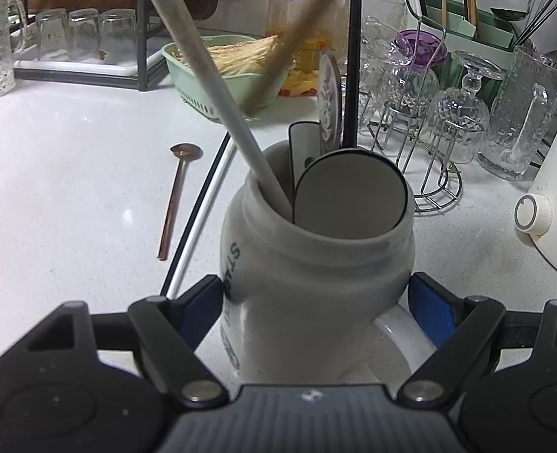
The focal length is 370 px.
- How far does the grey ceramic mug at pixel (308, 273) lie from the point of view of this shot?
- 10.7 centimetres from the camera.
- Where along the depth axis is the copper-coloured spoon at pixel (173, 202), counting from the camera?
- 30.9 centimetres, roughly.
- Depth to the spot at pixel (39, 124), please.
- Around 37.7 centimetres.
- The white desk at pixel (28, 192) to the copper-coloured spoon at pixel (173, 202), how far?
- roughly 14.7 centimetres
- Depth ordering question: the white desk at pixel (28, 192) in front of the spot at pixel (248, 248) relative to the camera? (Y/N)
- N
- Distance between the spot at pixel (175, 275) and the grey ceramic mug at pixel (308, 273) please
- Just about 17.1 centimetres.
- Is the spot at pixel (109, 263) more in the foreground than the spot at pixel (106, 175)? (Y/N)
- Y
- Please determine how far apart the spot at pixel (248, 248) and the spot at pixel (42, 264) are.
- Estimated: 21.6 centimetres.
